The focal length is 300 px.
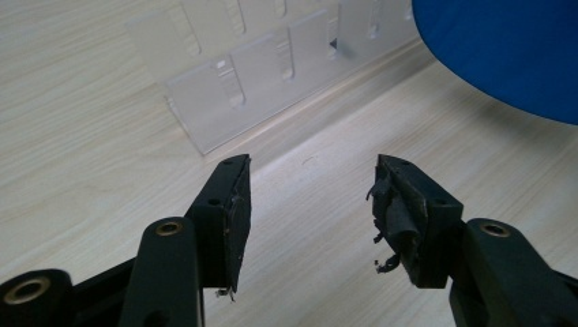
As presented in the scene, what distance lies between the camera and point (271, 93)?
20.0cm

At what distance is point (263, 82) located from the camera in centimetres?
18.7

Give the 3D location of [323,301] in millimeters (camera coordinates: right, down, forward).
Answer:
(18, 72, 154)

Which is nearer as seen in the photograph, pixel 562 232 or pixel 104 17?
pixel 562 232

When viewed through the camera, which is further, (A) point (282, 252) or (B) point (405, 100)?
(B) point (405, 100)

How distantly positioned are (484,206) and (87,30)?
1.220 ft

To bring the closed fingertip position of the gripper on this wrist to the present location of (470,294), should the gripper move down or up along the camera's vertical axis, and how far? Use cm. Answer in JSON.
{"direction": "down", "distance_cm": 2.3}

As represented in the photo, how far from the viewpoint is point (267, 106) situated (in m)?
0.208

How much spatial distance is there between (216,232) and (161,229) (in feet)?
0.042

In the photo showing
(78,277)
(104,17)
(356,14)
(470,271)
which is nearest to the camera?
(470,271)

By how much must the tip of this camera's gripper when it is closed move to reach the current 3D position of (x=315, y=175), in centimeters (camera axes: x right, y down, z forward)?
(0.8, 0.0, 8.1)

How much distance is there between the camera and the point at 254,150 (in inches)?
8.12

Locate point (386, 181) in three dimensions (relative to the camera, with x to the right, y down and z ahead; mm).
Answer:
(32, 6, 98)

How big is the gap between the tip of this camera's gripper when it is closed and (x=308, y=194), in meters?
0.074

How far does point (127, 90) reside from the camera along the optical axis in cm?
24.4

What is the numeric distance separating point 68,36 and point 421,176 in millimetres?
349

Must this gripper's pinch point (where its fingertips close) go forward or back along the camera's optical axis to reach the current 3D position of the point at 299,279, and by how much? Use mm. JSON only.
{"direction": "forward", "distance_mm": 47}

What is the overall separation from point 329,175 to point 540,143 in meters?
0.146

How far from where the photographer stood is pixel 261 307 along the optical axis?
15.4 cm

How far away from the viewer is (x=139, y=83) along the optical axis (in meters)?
0.247

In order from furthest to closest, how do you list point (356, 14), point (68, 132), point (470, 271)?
1. point (68, 132)
2. point (356, 14)
3. point (470, 271)

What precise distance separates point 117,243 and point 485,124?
25.6 cm

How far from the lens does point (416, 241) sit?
7.8 cm

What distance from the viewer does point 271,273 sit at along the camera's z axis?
6.40 inches

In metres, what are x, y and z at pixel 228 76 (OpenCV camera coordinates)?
(-0.035, -0.049, 0.168)

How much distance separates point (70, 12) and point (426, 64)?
1.175ft
